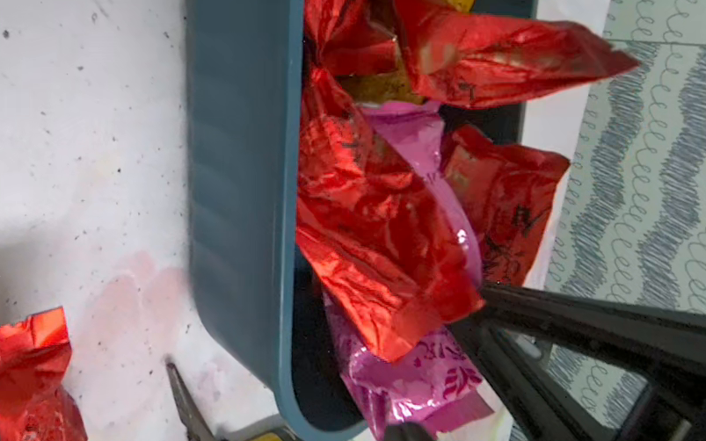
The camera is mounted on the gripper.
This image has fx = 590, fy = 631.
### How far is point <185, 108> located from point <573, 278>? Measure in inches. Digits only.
21.1

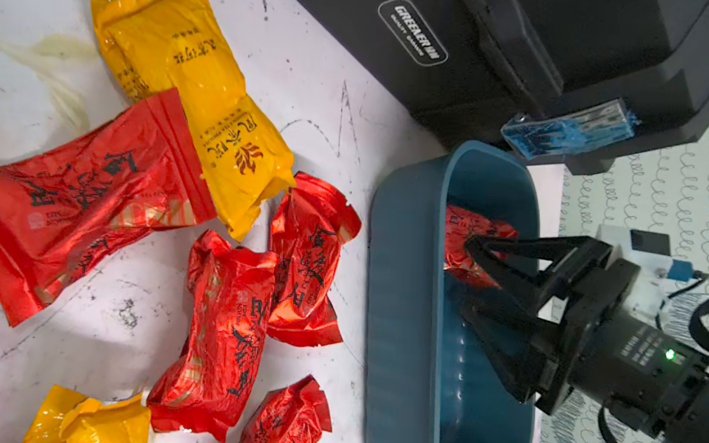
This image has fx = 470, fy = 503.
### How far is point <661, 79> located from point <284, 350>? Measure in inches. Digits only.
10.3

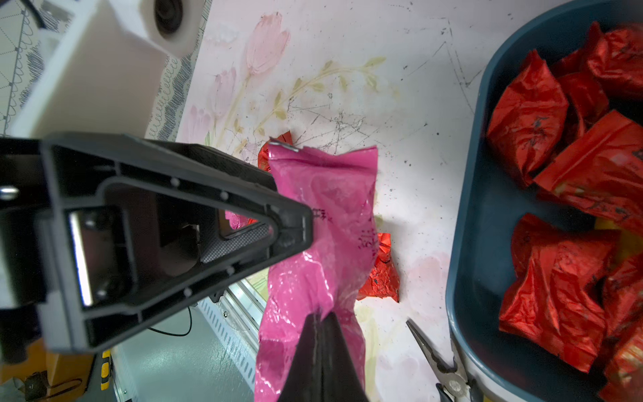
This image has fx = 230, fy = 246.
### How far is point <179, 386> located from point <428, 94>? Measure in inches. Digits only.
26.8

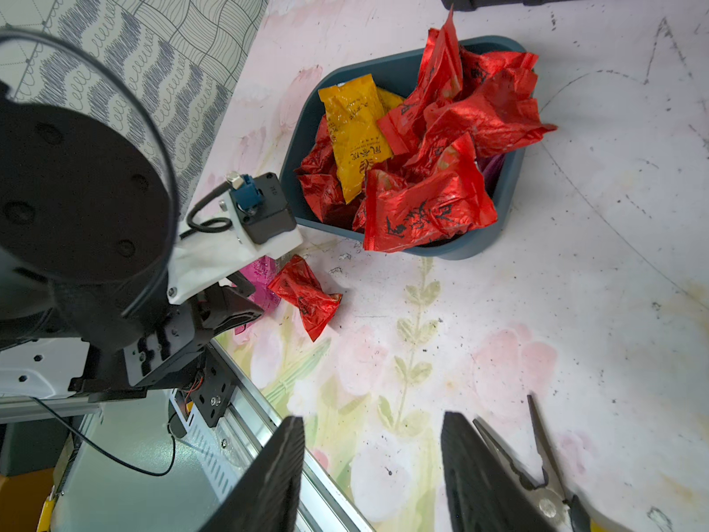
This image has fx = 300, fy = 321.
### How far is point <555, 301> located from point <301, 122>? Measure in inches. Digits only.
12.0

